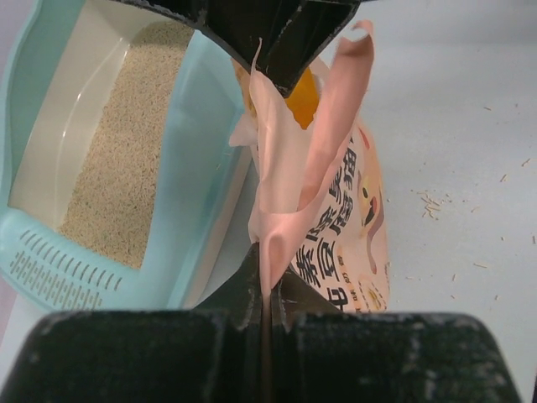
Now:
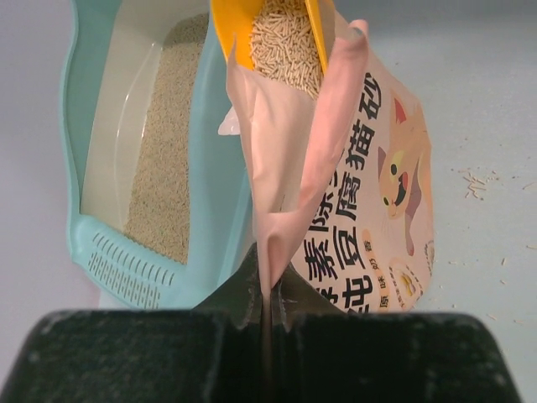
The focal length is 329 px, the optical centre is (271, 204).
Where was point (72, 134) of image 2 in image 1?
[13, 115]
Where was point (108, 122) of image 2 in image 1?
[58, 111]
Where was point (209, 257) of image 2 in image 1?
[168, 258]
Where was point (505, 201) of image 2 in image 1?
[456, 222]
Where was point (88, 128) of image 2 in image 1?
[33, 113]
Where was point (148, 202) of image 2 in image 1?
[93, 203]
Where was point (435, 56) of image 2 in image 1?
[400, 88]
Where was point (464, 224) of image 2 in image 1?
[421, 242]
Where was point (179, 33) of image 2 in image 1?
[150, 33]
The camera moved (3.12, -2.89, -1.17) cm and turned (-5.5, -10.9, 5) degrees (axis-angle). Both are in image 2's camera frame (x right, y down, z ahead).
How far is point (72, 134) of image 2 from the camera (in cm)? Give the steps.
Same point in image 1: (13, 115)
Lens distortion: small
Without the rotation = (13, 115) rotated by (5.5, 10.9, -5) degrees = (90, 111)
Shift in y = 111 - 134 = -23 px
Pixels from centre = 111 - 204 = -93 px
Depth = (focal length * move down - pixels from centre * move ahead) / shift = (329 * (-2.89) - (-93) * (-1.17)) / (-23) = (-950.81 - 108.81) / (-23) = -1059.62 / (-23) = 46.1 cm
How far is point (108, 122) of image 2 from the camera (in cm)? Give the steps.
Same point in image 1: (58, 111)
Lens distortion: small
Without the rotation = (58, 111) rotated by (5.5, 10.9, -5) degrees = (126, 102)
Shift in y = 102 - 122 = -20 px
Pixels from centre = 102 - 204 = -102 px
Depth = (focal length * move down - pixels from centre * move ahead) / shift = (329 * (-2.89) - (-102) * (-1.17)) / (-20) = (-950.81 - 119.34) / (-20) = -1070.15 / (-20) = 53.5 cm
